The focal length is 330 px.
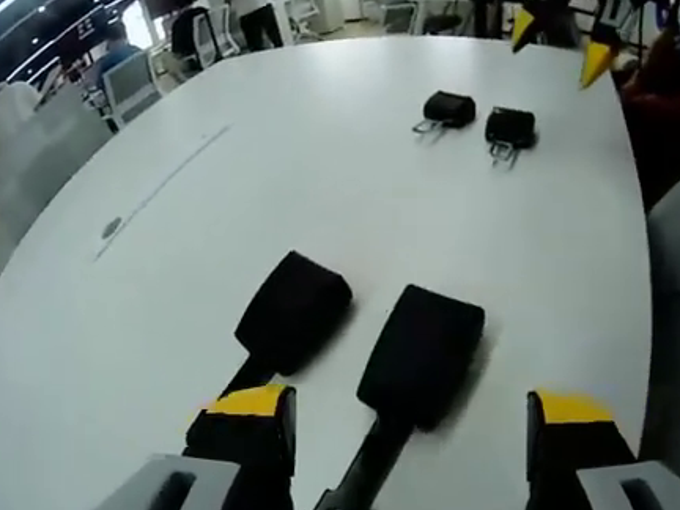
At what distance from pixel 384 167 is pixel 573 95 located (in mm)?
297

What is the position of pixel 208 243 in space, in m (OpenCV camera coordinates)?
(-0.125, -0.009, 0.300)

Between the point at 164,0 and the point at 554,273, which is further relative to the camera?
the point at 164,0

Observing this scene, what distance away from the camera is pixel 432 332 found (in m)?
0.165

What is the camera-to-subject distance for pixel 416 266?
229mm

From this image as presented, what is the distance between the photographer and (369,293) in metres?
0.226

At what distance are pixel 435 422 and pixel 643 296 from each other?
17.0 centimetres

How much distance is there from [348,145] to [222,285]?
0.194 metres

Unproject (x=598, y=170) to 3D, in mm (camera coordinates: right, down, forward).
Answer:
(241, -78, 238)

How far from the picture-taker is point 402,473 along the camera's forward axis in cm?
15.0

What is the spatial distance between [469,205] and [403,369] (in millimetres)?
153

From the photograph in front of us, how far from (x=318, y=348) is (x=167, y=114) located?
2.132ft

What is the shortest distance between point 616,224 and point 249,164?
1.240 ft

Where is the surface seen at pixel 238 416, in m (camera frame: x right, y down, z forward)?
(-0.032, 0.048, 0.089)

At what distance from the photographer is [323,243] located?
26.5cm

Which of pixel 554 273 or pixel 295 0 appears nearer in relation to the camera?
pixel 554 273

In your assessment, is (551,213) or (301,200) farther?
(301,200)

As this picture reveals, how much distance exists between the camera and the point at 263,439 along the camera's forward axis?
0.258 feet

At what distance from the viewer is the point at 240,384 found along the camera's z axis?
0.203 metres

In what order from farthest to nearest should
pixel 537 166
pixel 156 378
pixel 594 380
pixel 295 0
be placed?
pixel 295 0 > pixel 537 166 > pixel 156 378 > pixel 594 380

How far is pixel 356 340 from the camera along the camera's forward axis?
0.676 ft

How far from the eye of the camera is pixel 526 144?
0.281m

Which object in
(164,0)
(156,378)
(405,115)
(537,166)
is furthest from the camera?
(164,0)
